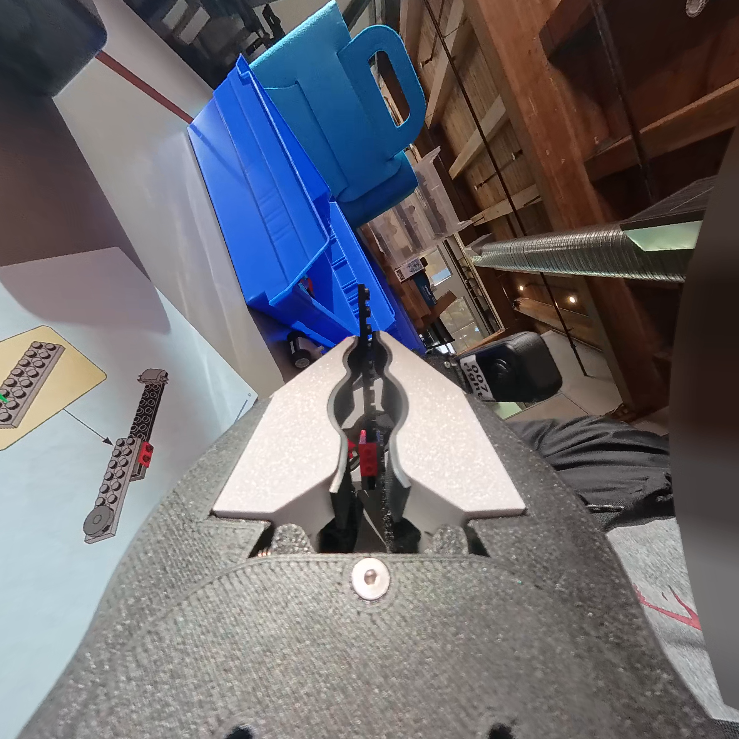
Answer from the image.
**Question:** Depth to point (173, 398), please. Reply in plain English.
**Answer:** It's about 169mm away.

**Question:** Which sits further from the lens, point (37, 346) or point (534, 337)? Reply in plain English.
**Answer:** Point (534, 337) is the more distant one.

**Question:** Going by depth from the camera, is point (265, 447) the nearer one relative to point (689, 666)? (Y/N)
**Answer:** Y

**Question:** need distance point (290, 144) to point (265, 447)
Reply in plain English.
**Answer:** 506mm

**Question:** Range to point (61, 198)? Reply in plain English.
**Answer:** Roughly 169mm.

